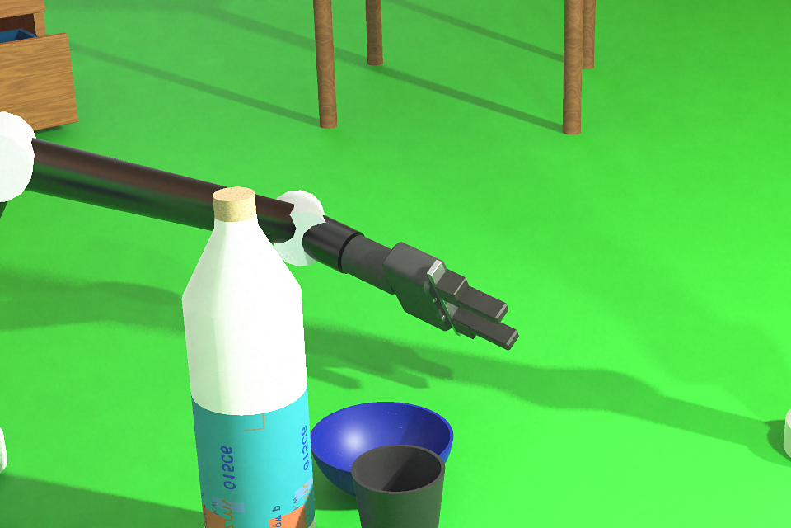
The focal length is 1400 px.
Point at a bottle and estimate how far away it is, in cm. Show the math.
Location: (248, 376)
Edges: (188, 362), (304, 355)
Size in pixels = √((304 − 188)² + (362 − 355)²) = 116 px
True size ≈ 8.5 cm
Depth = focal length × true size / size in pixels = 1400 × 8.5 / 116 = 102.6 cm
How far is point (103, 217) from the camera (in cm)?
185.5
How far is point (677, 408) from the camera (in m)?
1.33
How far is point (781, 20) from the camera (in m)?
2.75
